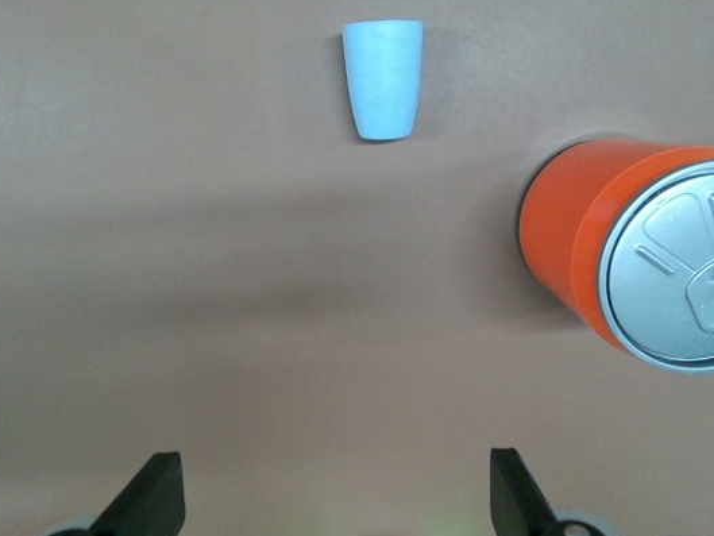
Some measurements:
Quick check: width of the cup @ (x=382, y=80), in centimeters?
About 6.9 cm.

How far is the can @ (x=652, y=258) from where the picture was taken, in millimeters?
About 384 mm.

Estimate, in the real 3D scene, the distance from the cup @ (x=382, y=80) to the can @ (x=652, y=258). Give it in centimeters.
About 27.5 cm.

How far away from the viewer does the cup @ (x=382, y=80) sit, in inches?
About 18.9 in.

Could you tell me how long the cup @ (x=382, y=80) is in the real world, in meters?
About 0.110 m.

